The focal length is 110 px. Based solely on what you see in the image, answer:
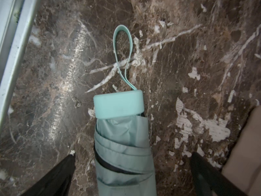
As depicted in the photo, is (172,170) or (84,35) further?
(172,170)

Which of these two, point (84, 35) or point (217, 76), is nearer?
point (84, 35)

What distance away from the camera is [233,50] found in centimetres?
16.2

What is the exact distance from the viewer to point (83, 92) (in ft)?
0.430

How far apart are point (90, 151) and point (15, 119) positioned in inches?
3.64

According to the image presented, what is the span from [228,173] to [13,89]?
30.4 cm

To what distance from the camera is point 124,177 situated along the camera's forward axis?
106 millimetres

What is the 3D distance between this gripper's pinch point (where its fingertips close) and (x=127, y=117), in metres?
0.038

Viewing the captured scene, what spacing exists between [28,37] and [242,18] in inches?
10.92

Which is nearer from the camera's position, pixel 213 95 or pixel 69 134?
pixel 69 134

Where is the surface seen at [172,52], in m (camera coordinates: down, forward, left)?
(-0.056, 0.146, -0.056)

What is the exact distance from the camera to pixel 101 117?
109 millimetres

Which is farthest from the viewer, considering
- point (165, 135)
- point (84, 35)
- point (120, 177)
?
point (165, 135)

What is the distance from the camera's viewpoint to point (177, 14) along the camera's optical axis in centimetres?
14.3

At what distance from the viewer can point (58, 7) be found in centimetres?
11.9

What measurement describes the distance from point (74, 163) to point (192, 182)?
0.179 m

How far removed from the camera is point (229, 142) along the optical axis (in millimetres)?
176

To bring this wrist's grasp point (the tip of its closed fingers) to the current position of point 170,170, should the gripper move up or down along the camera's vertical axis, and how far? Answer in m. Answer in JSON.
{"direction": "down", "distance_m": 0.047}

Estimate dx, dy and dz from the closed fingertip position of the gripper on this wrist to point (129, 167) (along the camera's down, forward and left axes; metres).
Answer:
(0.012, 0.012, 0.003)

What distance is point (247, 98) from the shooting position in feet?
0.572

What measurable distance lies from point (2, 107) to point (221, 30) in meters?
0.288

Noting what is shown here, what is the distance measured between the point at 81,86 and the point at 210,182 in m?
0.139

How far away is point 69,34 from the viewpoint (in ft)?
0.403

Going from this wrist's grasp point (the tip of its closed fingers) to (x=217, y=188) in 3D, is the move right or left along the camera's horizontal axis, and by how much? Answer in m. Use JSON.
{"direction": "right", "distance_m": 0.047}

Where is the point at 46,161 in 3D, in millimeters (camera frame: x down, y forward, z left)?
(72, 131, 103)

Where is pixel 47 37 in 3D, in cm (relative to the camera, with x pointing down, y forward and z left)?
(-6.3, 11.9, 9.3)

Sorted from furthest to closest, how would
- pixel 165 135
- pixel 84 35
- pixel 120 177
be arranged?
1. pixel 165 135
2. pixel 84 35
3. pixel 120 177
